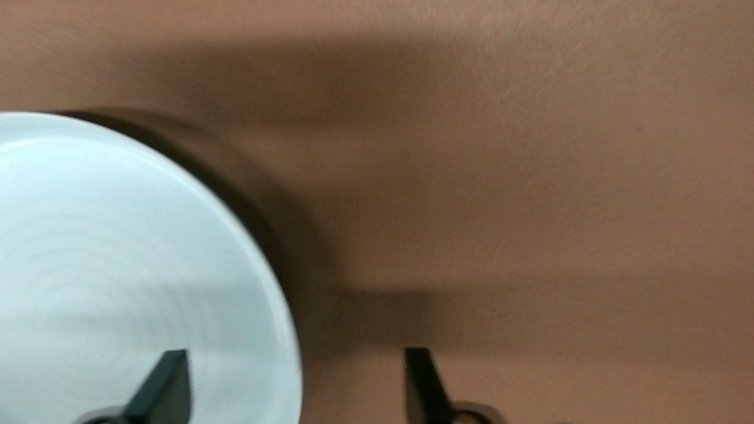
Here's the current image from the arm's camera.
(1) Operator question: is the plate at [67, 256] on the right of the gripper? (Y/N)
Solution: N
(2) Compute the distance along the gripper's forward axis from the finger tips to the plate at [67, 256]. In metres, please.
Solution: Still 0.011 m.
